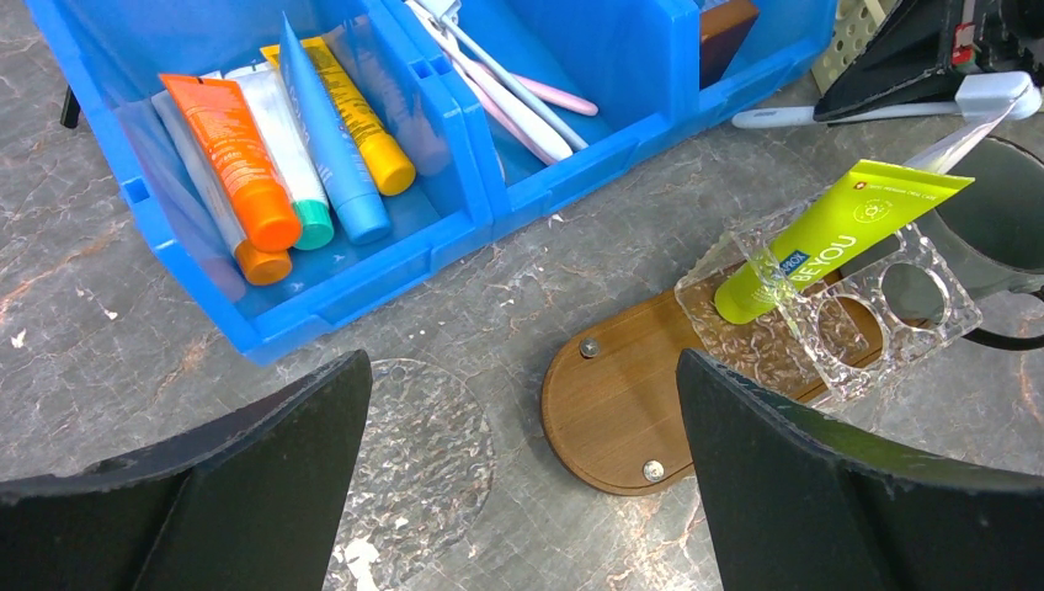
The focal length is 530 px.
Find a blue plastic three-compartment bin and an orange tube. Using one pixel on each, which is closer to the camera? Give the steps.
Blue plastic three-compartment bin: pixel (611, 49), depth ≈ 36.3 cm
Orange tube: pixel (208, 99), depth ≈ 33.0 cm
Comparison: 33.0 < 36.3
Closer: orange tube
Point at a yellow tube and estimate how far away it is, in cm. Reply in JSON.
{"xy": [389, 166], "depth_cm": 33.9}
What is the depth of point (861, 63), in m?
0.317
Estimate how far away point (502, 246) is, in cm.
36.6
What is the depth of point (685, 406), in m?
0.143
